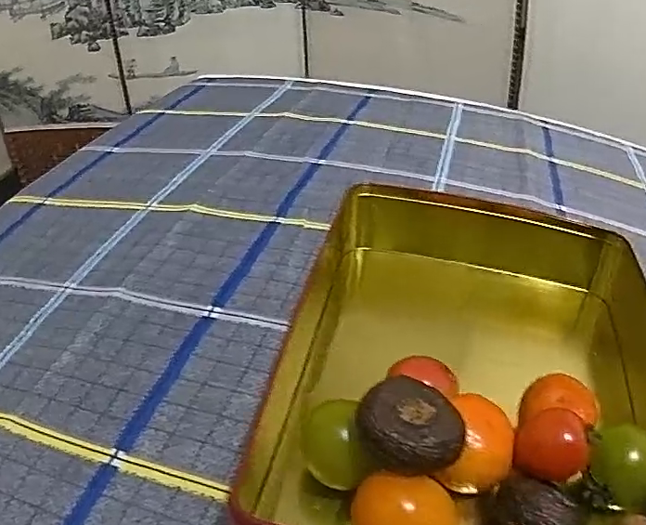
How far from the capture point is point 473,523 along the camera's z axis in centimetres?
21.0

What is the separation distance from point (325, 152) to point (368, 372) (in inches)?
10.90

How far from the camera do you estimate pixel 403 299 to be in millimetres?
331

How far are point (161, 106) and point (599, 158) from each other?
19.24 inches

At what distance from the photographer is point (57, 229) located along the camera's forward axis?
40.8 centimetres

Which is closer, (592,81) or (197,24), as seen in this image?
(592,81)

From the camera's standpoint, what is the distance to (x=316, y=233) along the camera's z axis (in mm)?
394

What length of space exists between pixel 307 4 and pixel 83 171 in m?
0.850

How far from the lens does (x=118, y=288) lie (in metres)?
0.337

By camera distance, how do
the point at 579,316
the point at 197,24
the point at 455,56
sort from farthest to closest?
1. the point at 197,24
2. the point at 455,56
3. the point at 579,316

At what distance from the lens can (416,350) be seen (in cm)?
29.5

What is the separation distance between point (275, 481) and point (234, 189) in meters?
0.277

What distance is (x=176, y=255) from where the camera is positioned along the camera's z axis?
1.208 feet

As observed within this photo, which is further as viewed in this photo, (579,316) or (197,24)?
(197,24)

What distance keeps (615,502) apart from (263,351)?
7.40 inches

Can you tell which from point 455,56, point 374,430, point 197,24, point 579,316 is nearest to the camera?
point 374,430

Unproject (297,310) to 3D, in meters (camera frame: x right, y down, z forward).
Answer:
(-0.011, 0.021, 0.242)

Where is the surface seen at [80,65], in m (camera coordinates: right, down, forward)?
(-0.622, -0.574, 1.403)

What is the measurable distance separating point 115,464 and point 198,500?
1.75 inches

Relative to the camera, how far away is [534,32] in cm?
88.1

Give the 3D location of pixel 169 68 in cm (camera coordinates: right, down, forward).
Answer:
(-35.9, -50.6, 135.2)

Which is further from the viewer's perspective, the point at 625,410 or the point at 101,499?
the point at 625,410

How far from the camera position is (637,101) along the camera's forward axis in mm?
872
